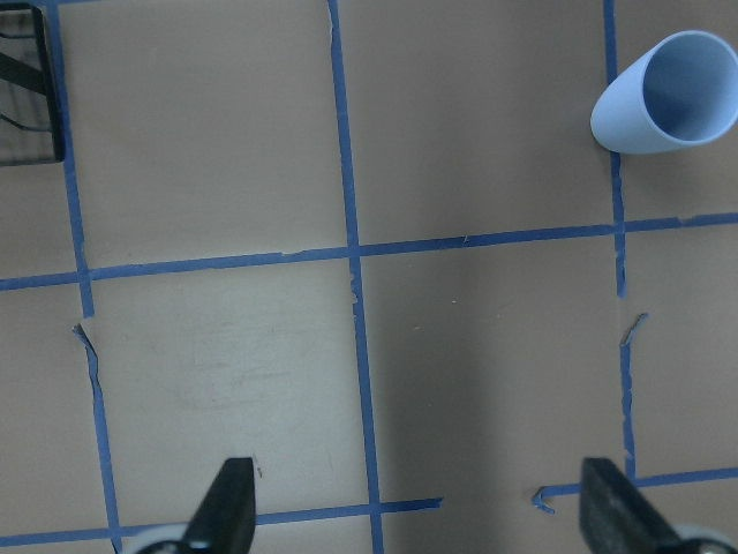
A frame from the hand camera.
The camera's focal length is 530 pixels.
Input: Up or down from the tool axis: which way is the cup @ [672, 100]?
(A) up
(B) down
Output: (A) up
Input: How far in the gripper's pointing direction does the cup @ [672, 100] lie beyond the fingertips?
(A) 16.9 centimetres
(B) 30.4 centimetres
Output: (B) 30.4 centimetres
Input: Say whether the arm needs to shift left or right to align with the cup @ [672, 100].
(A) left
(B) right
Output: (B) right
